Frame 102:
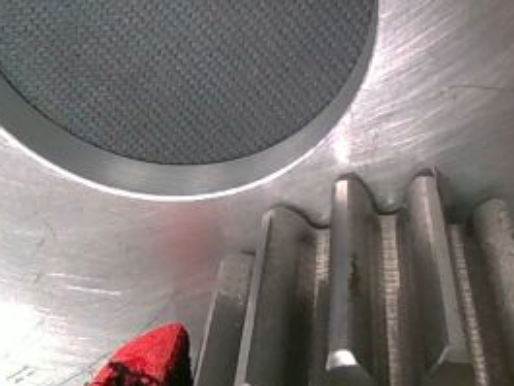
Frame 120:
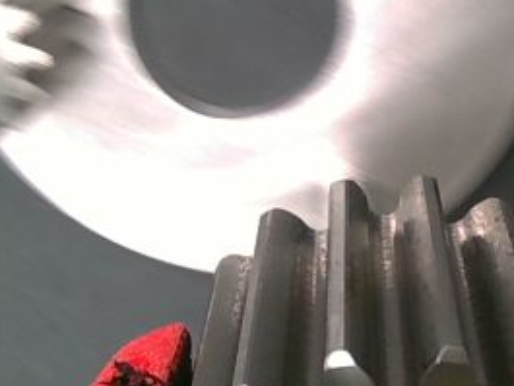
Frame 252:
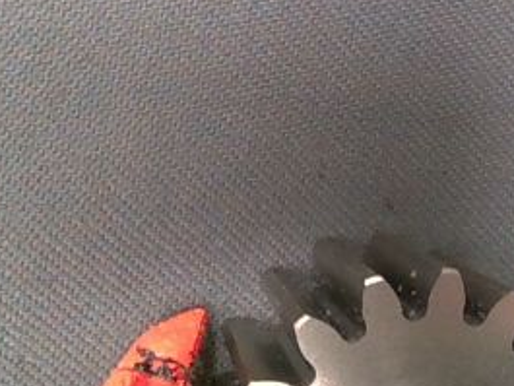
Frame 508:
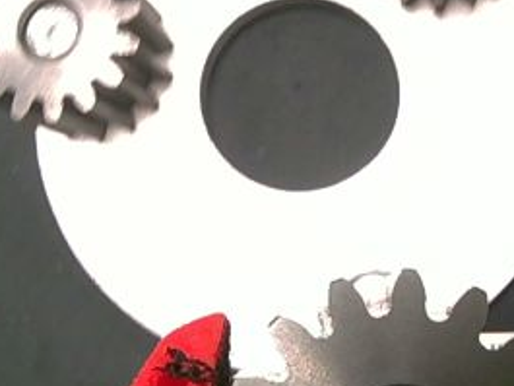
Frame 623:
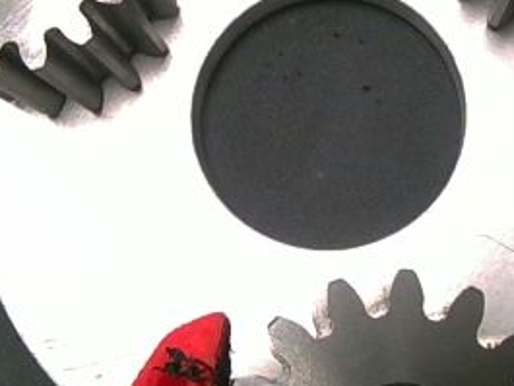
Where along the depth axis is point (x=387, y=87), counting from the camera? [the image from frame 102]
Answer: 8.5 cm.
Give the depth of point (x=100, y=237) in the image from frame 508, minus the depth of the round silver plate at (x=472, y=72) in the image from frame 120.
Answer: 2.8 cm.
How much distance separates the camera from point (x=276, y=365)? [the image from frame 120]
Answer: 7.7 cm.
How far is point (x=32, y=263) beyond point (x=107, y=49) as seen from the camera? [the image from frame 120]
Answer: 3.9 cm.
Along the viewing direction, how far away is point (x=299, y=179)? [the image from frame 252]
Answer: 10.2 cm.
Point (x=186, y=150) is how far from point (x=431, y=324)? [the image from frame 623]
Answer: 6.0 cm.
